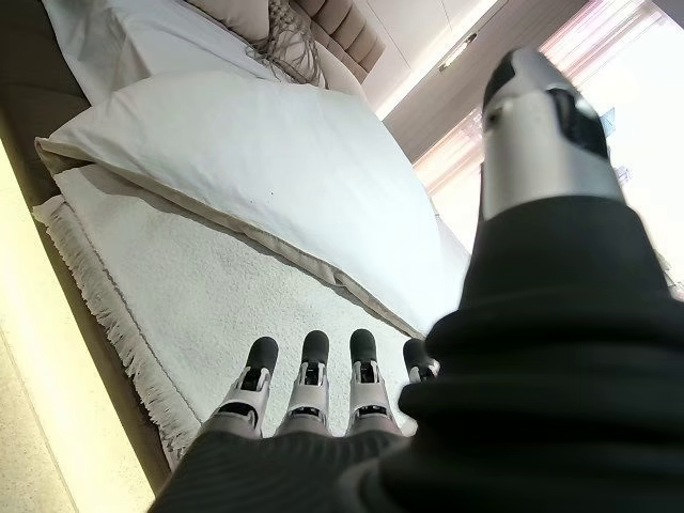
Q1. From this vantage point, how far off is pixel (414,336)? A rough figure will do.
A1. approximately 63 centimeters

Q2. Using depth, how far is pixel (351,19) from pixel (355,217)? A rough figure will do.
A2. approximately 171 centimeters

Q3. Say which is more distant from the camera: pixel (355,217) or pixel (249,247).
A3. pixel (355,217)

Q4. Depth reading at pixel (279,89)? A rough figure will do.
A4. approximately 83 centimeters

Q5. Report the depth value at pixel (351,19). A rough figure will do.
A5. approximately 187 centimeters

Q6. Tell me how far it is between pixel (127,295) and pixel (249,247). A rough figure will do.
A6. approximately 19 centimeters

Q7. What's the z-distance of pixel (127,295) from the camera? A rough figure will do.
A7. approximately 49 centimeters

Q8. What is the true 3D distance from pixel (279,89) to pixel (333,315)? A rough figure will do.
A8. approximately 60 centimeters

